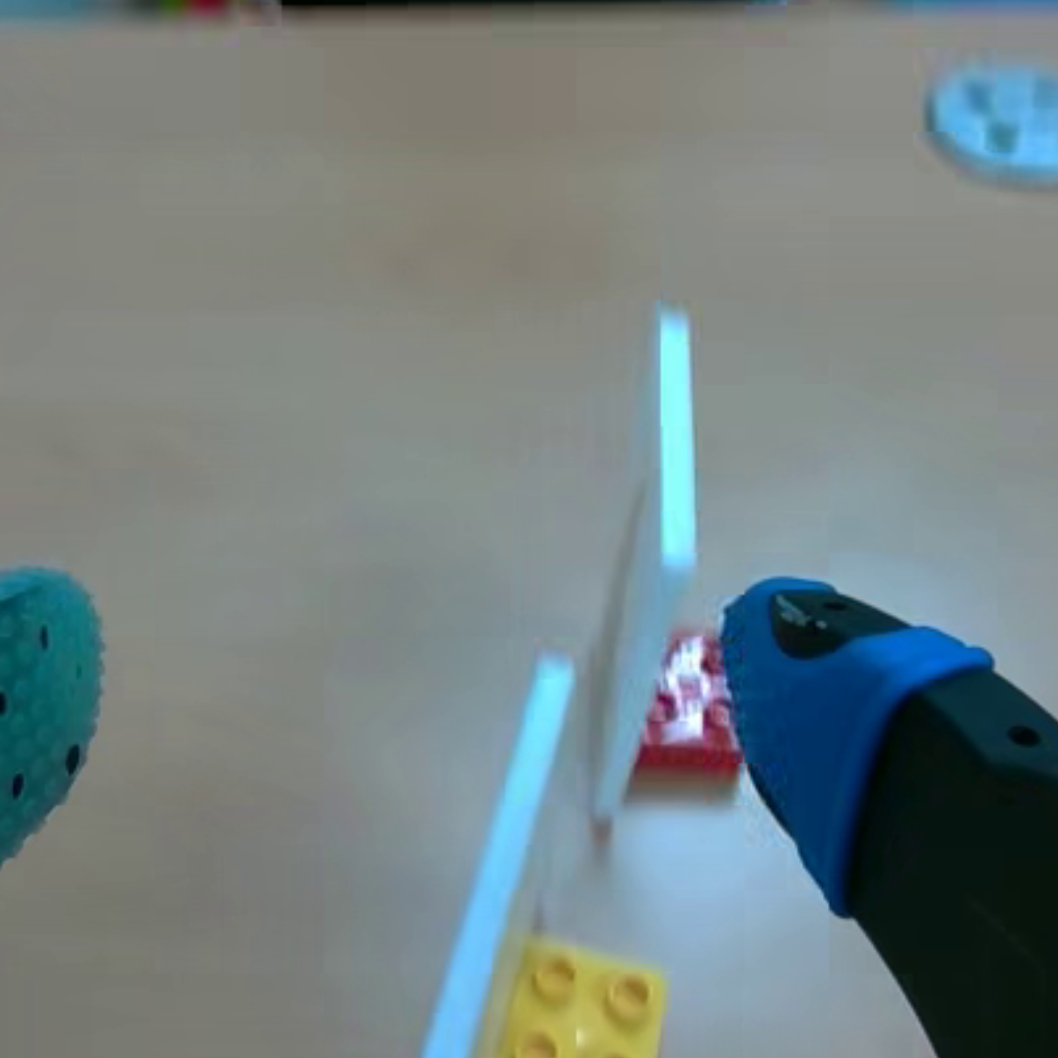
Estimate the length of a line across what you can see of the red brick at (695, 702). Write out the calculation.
Real size ~ 4.1 cm
Opposite edges: (686, 774), (706, 630)
Size in pixels = sqrt((706 - 686)**2 + (774 - 630)**2) = 145 px
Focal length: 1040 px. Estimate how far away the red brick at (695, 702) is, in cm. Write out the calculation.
Depth = focal length * real size / size in pixels = 1040 * 4.1 / 145 = 29.4 cm
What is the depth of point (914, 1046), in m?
0.24
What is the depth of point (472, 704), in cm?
29.1
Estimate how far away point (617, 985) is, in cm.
23.1
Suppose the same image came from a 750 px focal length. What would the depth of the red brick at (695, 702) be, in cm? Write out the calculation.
Depth = focal length * real size / size in pixels = 750 * 4.1 / 145 = 21.2 cm
